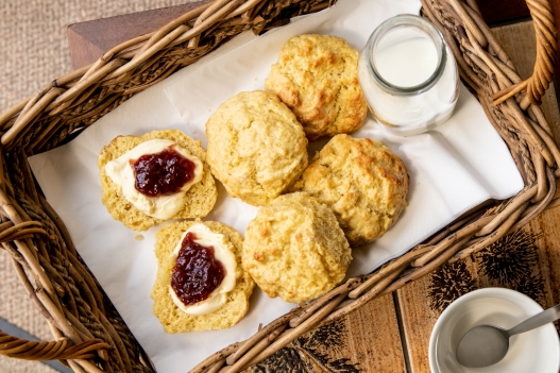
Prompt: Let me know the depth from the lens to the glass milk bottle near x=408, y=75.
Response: The depth is 50.2 cm.

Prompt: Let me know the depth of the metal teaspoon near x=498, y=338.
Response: The depth is 50.2 cm.

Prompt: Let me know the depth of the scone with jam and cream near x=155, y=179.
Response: The depth is 51.4 cm.

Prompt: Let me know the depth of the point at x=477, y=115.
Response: The depth is 52.7 cm.

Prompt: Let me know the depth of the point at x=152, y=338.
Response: The depth is 53.2 cm.

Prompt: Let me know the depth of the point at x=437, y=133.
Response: The depth is 53.3 cm.

